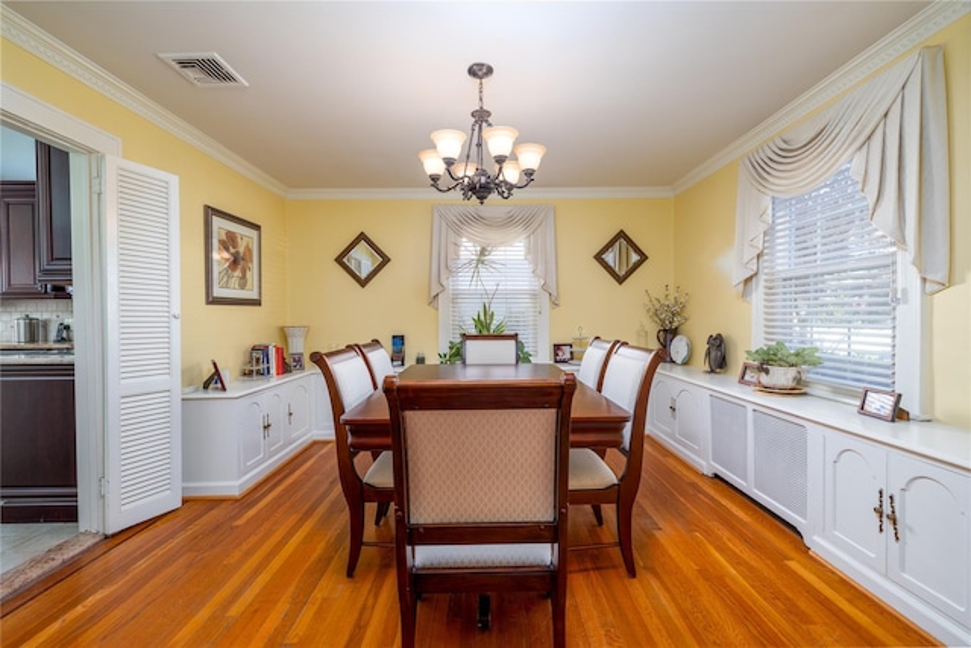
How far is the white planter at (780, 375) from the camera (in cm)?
262.0
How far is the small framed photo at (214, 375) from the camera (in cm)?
305.9
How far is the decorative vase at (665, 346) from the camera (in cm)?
433.2
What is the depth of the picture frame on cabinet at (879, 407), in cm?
203.7
